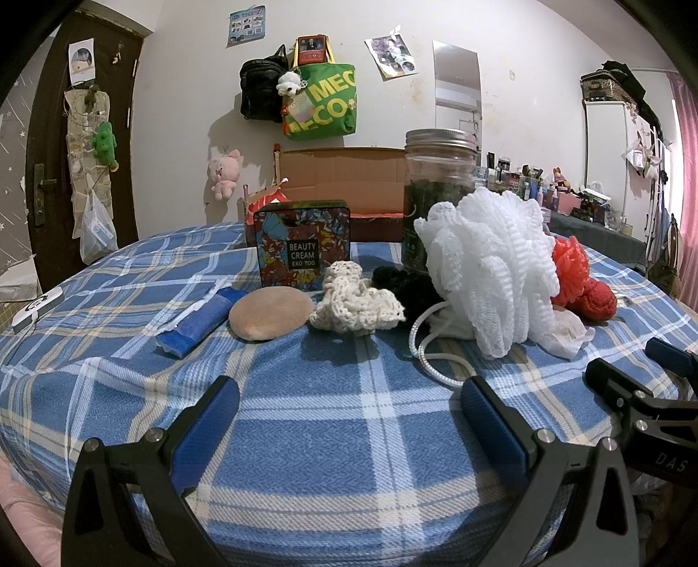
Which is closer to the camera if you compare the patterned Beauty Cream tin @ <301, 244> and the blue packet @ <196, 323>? That's the blue packet.
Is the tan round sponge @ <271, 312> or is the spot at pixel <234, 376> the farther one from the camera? The tan round sponge @ <271, 312>, by depth.
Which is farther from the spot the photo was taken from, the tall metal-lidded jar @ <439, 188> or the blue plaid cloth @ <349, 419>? I think the tall metal-lidded jar.
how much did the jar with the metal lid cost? Can't tell from the photo
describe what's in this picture An open black gripper faces a plaid-covered surface with a decorated tin, a jar, a white mesh sponge and other small items, with bags hanging on the wall behind.
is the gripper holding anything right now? No, the jaws are open and empty
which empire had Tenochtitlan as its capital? The Aztec Empire
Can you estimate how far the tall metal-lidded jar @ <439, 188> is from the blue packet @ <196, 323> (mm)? The distance is about 183 mm.
